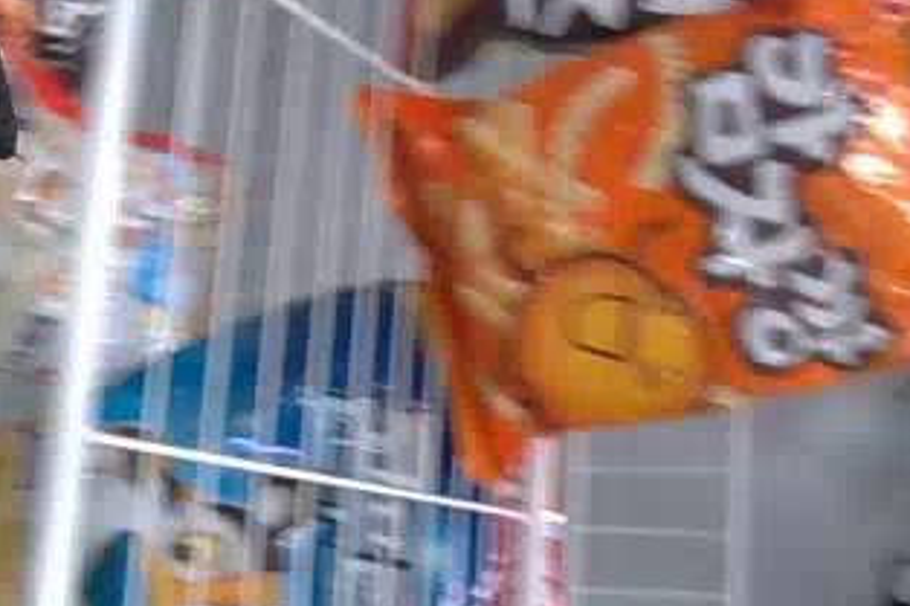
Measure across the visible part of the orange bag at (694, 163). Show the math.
True span ~ 13.9 cm
Opposite edges: (665, 28), (747, 399)
Span in pixels = sqrt((747 - 665)**2 + (399 - 28)**2) = 380 px
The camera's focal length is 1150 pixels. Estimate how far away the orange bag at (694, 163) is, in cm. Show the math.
Distance = focal length * true span / span in pixels = 1150 * 13.9 / 380 = 42.1 cm
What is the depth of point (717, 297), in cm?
41.8
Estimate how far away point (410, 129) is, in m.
0.439
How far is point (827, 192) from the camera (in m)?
0.403
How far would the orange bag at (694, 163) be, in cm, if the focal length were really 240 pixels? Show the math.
Distance = focal length * true span / span in pixels = 240 * 13.9 / 380 = 8.8 cm
